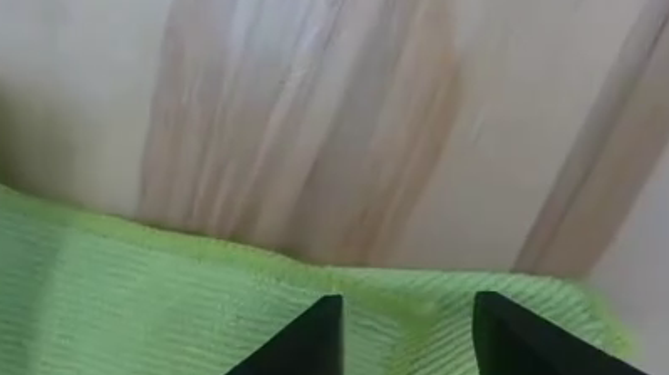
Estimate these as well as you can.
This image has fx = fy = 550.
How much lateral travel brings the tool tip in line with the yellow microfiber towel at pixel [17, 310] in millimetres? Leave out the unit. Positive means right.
-88
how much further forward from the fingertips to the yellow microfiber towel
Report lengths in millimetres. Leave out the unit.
13
